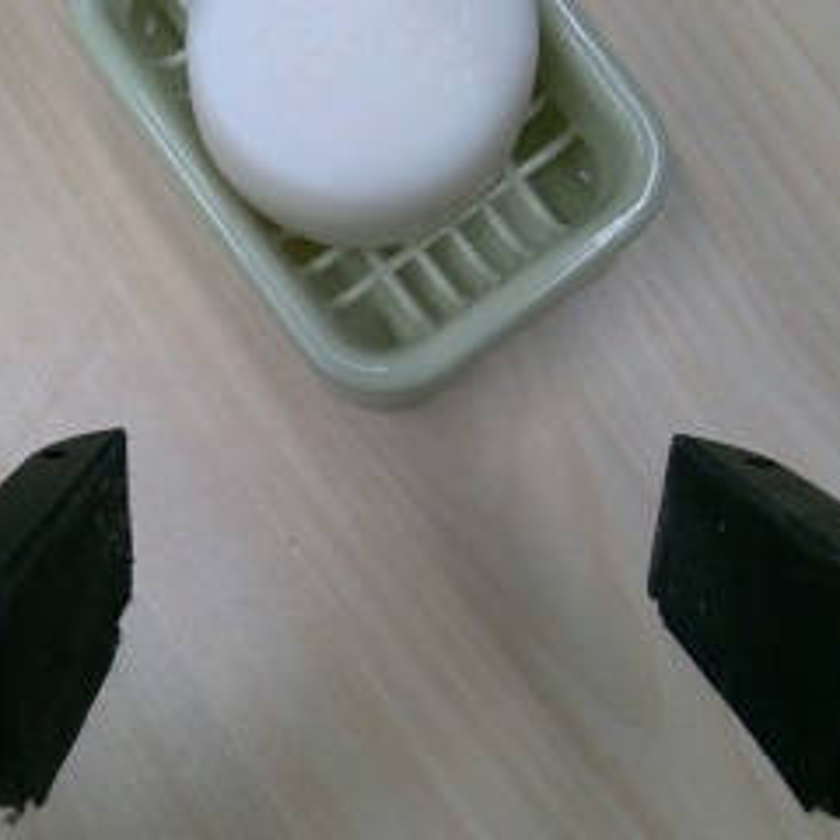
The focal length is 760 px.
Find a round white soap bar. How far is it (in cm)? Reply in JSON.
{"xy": [362, 96], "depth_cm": 13.3}
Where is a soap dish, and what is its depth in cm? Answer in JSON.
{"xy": [393, 313], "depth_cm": 17.6}
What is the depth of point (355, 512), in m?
0.184
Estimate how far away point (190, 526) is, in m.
0.188
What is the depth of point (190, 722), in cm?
18.7
